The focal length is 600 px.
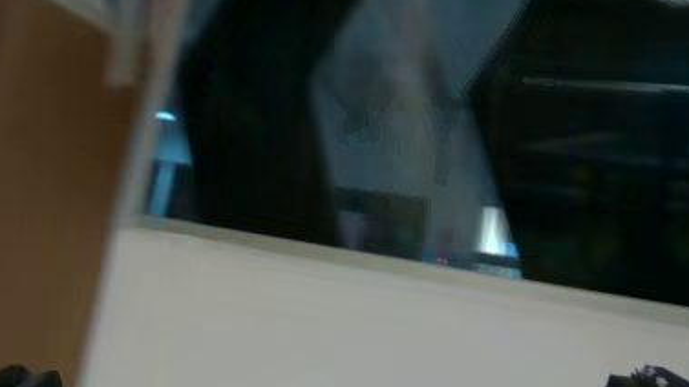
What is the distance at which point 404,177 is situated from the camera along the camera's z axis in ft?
2.395

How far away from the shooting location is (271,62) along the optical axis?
80.8 cm

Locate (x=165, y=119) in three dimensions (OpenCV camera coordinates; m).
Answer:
(-0.254, -0.105, 0.839)

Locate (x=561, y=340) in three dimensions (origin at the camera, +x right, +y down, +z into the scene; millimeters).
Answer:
(224, 151, 612)

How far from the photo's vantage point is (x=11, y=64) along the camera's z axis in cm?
58.9

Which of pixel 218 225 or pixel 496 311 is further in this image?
pixel 218 225

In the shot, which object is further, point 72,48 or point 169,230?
point 169,230

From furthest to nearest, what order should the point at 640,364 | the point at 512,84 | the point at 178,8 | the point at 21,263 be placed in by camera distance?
the point at 178,8 > the point at 512,84 > the point at 21,263 > the point at 640,364

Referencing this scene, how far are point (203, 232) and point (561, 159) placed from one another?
0.453 metres

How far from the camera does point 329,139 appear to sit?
30.18 inches

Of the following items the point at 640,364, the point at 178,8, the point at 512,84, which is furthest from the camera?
the point at 178,8

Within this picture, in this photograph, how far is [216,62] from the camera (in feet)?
2.733

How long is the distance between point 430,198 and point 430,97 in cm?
12.6

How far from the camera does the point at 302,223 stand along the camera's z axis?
75.8 cm

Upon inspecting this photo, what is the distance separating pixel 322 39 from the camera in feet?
2.598

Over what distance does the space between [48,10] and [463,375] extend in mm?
588

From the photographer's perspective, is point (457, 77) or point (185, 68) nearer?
point (457, 77)

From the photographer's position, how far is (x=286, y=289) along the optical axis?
704 mm

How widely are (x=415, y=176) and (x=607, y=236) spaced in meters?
0.226

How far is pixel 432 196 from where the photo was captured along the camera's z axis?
2.353ft

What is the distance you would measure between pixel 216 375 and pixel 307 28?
0.462 metres

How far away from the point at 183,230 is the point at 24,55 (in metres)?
0.284

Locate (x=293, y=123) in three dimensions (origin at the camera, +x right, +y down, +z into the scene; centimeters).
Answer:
(-6.8, -9.3, 78.5)
